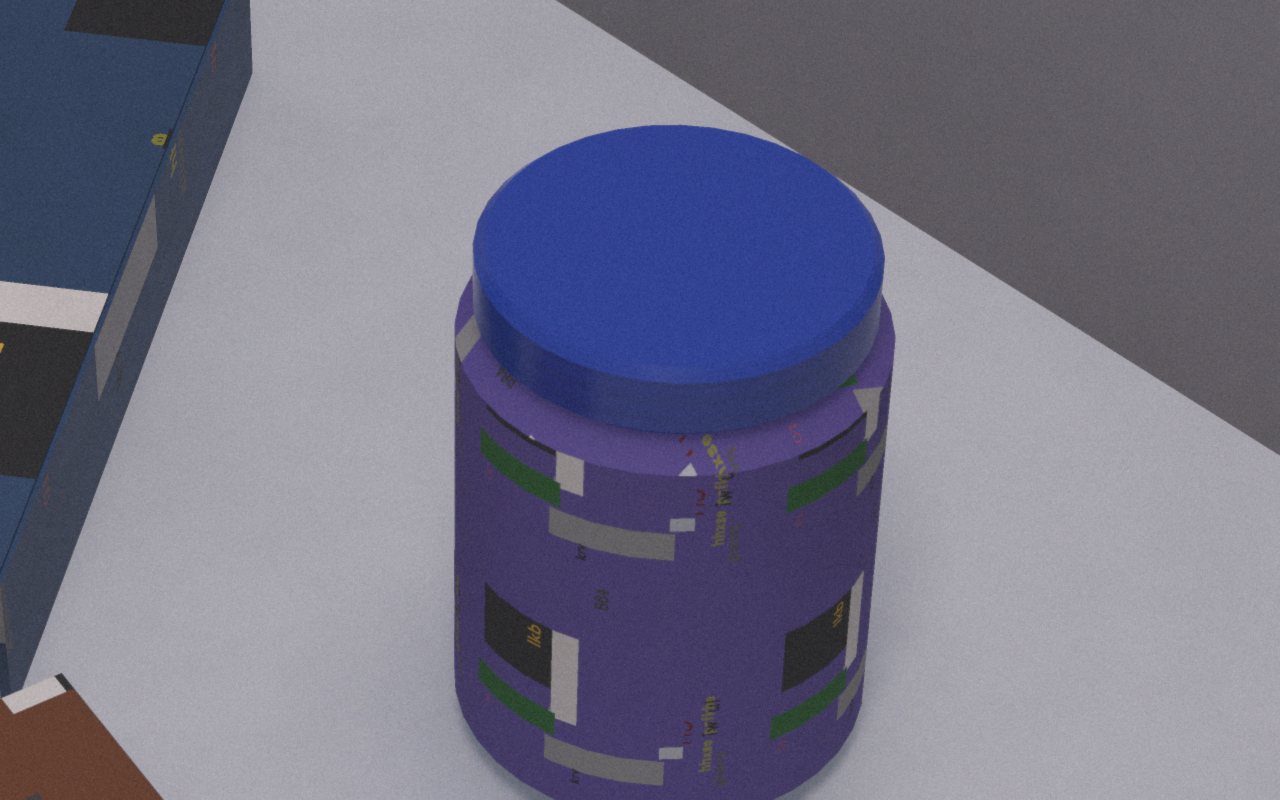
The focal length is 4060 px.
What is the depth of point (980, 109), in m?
1.131
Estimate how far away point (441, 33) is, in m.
0.946
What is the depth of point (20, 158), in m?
0.849
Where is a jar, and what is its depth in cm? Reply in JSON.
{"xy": [668, 466], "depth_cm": 69.3}
